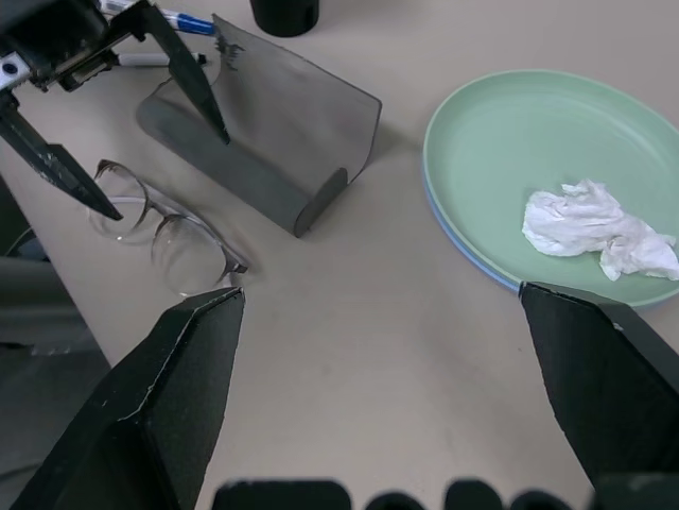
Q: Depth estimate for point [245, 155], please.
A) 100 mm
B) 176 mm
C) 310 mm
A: A) 100 mm
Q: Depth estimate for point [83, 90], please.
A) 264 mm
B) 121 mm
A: B) 121 mm
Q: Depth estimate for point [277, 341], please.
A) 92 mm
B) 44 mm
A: A) 92 mm
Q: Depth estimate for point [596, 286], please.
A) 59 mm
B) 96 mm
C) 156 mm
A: B) 96 mm
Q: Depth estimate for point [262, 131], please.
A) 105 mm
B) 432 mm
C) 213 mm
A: A) 105 mm
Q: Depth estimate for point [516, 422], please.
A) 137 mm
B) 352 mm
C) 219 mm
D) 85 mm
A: D) 85 mm
